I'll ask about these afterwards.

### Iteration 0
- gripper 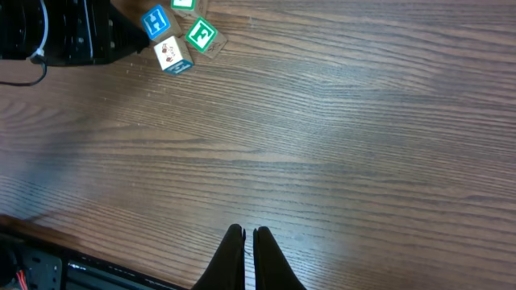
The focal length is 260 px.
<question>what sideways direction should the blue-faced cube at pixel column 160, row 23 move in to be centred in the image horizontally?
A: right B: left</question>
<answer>A</answer>
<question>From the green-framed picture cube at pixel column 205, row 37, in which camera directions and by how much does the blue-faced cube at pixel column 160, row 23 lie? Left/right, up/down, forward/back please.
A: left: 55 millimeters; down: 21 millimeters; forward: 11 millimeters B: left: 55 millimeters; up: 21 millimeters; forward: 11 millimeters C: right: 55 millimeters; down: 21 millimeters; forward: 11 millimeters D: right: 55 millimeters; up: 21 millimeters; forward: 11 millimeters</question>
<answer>B</answer>

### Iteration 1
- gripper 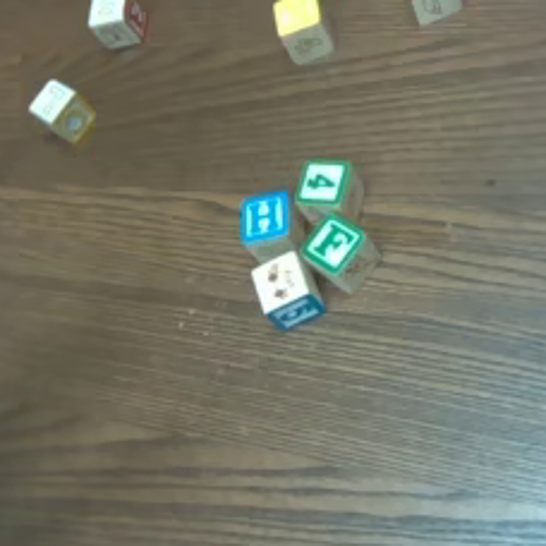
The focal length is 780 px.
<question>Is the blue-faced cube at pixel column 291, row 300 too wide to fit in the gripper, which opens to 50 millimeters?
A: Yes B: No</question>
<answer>B</answer>
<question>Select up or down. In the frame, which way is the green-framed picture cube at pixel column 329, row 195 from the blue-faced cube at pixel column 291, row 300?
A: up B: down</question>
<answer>A</answer>
